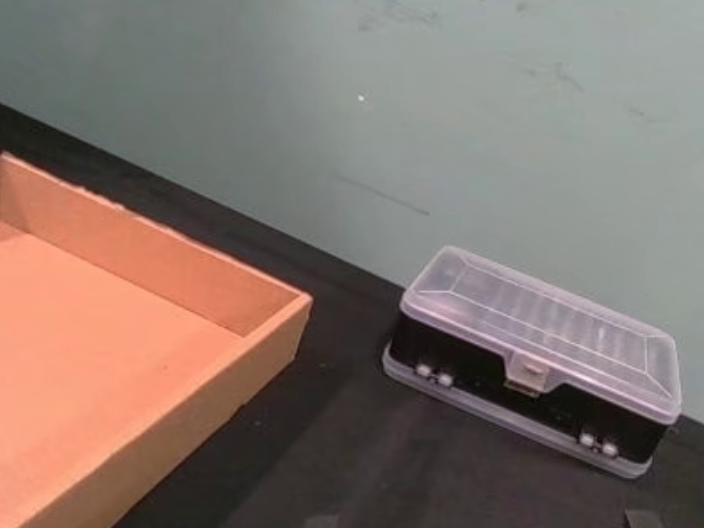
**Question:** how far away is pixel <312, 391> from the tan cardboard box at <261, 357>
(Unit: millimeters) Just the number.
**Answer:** 44

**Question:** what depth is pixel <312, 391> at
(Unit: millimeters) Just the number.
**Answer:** 357

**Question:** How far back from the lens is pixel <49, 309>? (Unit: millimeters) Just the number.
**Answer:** 357

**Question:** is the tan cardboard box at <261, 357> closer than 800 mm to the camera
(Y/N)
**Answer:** Y

